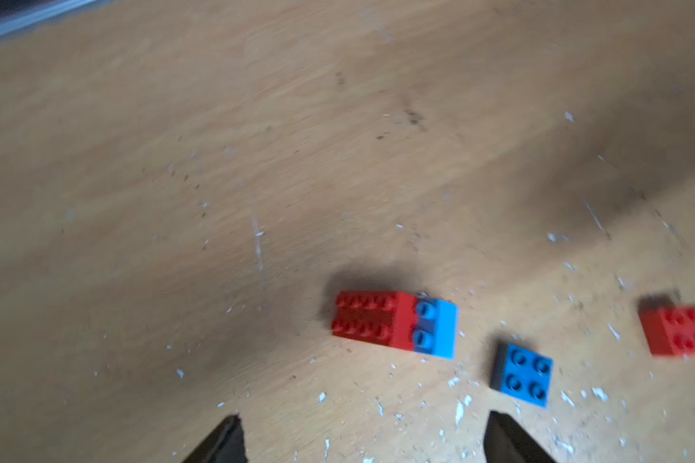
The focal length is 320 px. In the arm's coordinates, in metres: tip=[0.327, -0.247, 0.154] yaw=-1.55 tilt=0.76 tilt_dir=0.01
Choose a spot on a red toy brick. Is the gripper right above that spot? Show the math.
Red toy brick: at (678, 333)
Where the gripper would land: (356, 383)
Offset right in the picture: about 0.227 m
Offset up in the picture: about 0.032 m
Picture right, in the arm's axes = (cos(yaw), sin(yaw)) = (cos(-1.55), sin(-1.55)) = (0.021, -1.000)
Picture up, in the arm's axes = (-sin(yaw), cos(yaw)) = (1.000, 0.021)
Move = offset right * picture right + offset up * picture up = 0.227 * (0.021, -1.000) + 0.032 * (1.000, 0.021) = (0.037, -0.226) m
Target = tip + move = (0.327, -0.247) + (0.037, -0.226) = (0.364, -0.473) m
Length of the move = sqrt(0.037^2 + (-0.226)^2) = 0.229 m
Lined up (within 0.02 m)? 0.229 >= 0.02, so no
